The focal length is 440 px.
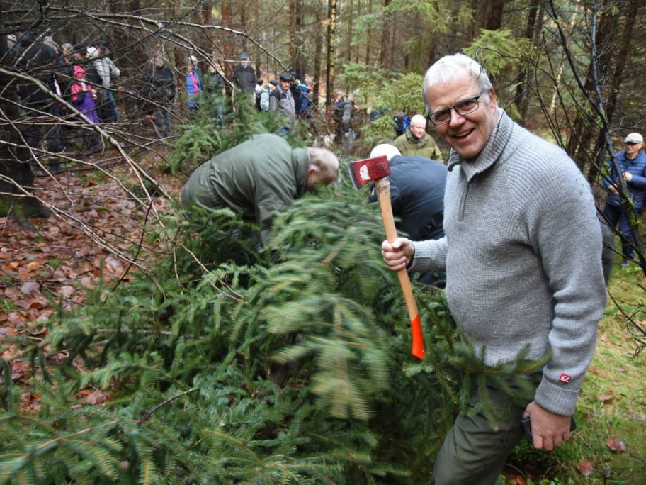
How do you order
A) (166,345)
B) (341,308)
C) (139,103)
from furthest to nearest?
1. (139,103)
2. (166,345)
3. (341,308)

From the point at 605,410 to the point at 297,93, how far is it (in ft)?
39.5

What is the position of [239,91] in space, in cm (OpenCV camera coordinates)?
(-100, -182, 526)

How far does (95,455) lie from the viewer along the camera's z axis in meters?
1.54

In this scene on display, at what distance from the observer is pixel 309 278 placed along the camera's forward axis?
7.05ft

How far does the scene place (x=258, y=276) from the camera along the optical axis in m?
2.94

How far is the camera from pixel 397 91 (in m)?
10.7

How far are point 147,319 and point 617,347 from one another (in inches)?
208

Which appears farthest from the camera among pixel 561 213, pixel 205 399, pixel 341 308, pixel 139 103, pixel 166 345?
pixel 139 103

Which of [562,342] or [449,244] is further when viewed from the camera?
[449,244]

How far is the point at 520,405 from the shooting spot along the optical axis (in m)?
1.91

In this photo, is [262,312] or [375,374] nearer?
[375,374]

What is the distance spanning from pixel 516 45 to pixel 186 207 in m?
7.62

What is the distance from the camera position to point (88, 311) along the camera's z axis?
2739 mm

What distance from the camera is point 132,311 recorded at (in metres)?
2.86

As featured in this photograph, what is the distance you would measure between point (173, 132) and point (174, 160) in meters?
1.37

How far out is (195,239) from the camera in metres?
3.84

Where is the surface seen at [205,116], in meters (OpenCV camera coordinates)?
(-1.40, -1.50, 5.20)

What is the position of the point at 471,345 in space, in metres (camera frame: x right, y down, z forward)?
(0.63, 0.44, 1.86)

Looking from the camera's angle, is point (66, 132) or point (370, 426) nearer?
point (370, 426)

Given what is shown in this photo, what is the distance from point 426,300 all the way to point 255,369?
1.11 meters

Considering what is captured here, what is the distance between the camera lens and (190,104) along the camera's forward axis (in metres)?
6.31

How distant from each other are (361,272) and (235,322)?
770 millimetres
